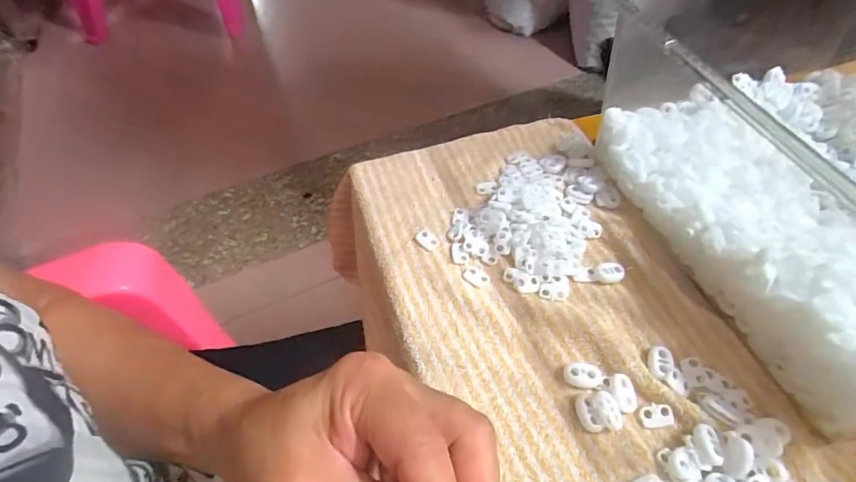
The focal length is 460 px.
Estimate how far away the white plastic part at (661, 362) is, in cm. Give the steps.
Edge pixels: (660, 345), (660, 380)
Actual size: about 2.2 cm
Apparent size = 380 - 345 = 35 px
Distance = focal length * actual size / apparent size = 460 * 2.2 / 35 = 28.9 cm
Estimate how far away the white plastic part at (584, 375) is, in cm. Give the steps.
Edge pixels: (563, 373), (605, 377)
Actual size: about 2.7 cm
Apparent size = sqrt((605 - 563)^2 + (377 - 373)^2) = 42 px
Distance = focal length * actual size / apparent size = 460 * 2.7 / 42 = 29.6 cm
